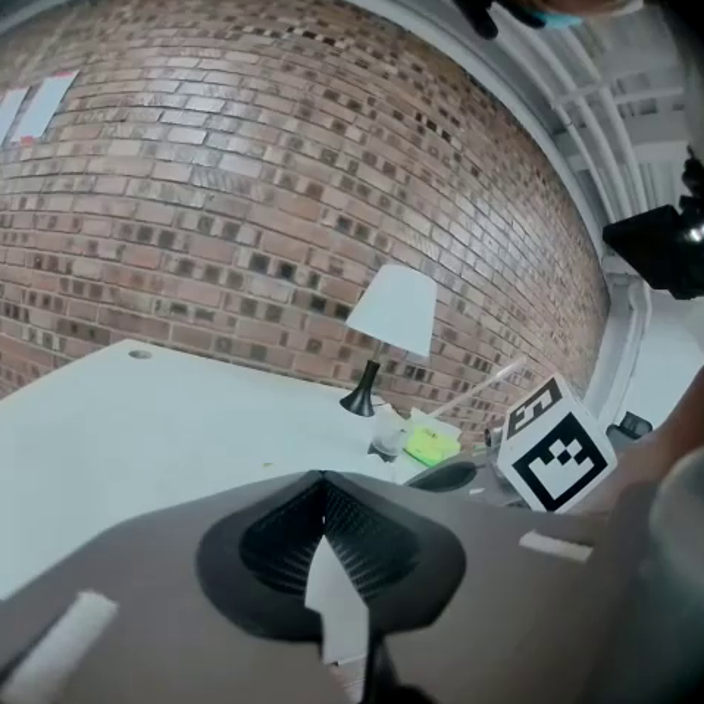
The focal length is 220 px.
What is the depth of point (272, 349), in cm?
62.7
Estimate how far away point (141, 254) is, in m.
0.461
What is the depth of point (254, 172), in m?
0.472
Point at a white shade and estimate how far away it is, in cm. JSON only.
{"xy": [394, 312], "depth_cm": 44.2}
